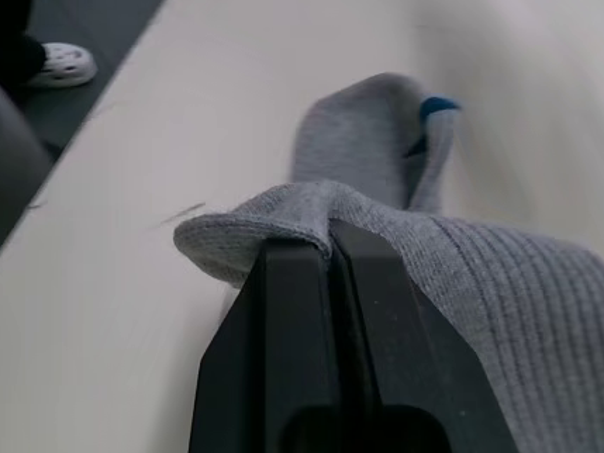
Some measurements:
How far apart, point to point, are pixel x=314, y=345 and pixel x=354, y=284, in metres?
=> 0.012 metres.
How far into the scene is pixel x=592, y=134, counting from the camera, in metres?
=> 0.260 metres.
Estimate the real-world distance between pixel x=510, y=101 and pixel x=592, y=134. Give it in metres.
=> 0.044 metres.
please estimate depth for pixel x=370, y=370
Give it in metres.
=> 0.062 metres.
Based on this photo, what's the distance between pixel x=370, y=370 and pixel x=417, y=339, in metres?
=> 0.007 metres.
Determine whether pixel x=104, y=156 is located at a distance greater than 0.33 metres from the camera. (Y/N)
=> N.
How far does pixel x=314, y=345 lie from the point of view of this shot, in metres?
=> 0.064 metres.
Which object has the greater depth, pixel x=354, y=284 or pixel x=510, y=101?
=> Pixel x=510, y=101.
